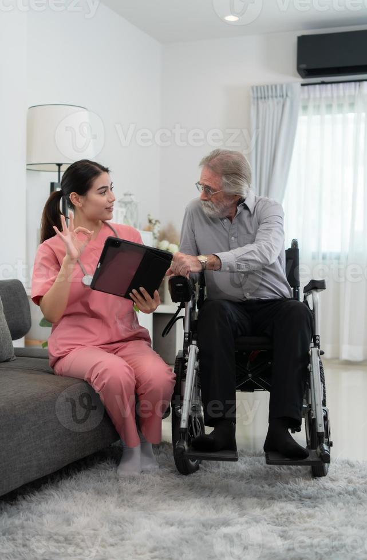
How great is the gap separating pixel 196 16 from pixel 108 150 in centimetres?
123

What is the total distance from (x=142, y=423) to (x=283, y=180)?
313cm

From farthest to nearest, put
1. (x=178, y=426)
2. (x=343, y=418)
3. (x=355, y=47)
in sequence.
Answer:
1. (x=355, y=47)
2. (x=343, y=418)
3. (x=178, y=426)

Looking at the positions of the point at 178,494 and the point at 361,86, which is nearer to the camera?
the point at 178,494

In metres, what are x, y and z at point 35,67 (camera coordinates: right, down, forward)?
(-0.88, -1.27, 3.71)

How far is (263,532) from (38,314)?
2003 mm

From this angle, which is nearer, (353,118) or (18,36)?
(18,36)

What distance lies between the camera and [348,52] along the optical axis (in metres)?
4.56

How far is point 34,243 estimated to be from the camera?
368 centimetres

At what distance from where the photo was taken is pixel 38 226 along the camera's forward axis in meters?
3.74

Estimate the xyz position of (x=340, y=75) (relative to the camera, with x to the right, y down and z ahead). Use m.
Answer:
(1.18, -1.54, 4.68)

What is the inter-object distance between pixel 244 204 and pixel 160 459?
1.02 meters

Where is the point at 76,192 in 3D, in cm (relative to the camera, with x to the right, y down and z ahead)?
(-40, -33, 233)

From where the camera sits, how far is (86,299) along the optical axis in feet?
7.39

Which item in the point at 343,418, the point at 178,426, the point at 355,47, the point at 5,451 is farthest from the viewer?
the point at 355,47

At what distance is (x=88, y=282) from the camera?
7.18 ft

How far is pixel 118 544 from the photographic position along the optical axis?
158 cm

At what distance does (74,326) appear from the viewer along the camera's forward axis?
225 centimetres

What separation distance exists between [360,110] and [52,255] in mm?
3272

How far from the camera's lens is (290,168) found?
4930 mm

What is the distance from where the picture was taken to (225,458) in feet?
6.22

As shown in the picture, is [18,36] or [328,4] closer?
[18,36]

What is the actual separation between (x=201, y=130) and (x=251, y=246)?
315cm
